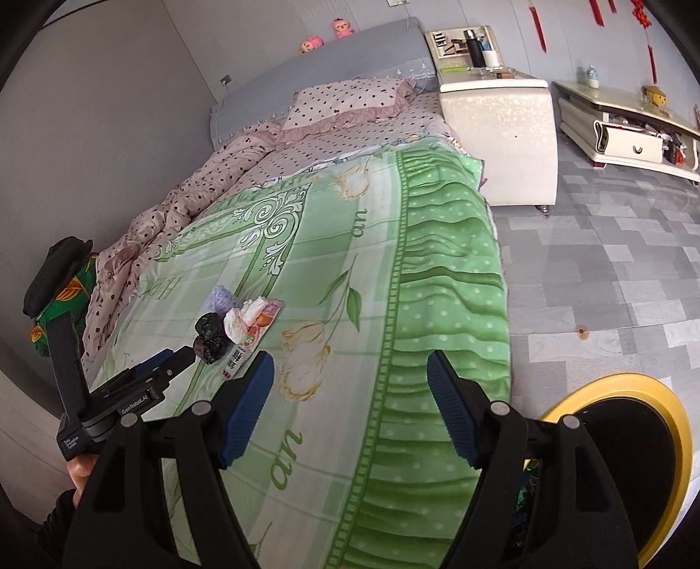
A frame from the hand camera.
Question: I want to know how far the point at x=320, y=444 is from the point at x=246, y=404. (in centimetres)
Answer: 17.4cm.

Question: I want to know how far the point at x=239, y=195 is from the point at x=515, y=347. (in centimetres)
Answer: 115.8cm.

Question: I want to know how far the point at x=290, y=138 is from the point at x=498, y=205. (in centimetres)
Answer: 121.2cm.

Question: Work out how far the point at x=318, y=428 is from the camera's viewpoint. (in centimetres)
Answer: 23.3cm.

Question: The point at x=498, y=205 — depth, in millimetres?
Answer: 1035mm.

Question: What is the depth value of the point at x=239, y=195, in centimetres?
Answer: 101.4cm.

